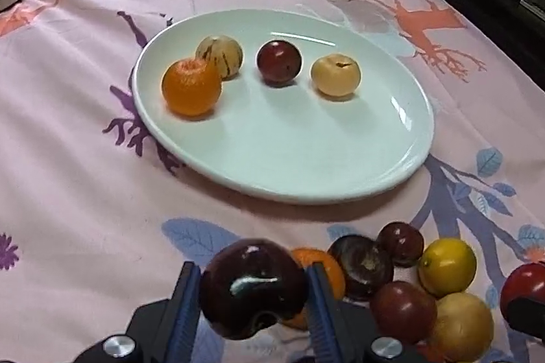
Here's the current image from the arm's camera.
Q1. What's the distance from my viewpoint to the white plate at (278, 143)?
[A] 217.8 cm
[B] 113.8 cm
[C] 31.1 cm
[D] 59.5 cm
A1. C

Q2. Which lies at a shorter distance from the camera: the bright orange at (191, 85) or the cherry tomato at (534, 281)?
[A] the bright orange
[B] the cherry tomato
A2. B

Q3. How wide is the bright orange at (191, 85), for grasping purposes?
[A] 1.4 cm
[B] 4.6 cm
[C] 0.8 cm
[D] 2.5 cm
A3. B

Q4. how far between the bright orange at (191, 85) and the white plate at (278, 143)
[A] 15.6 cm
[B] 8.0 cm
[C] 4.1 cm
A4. B

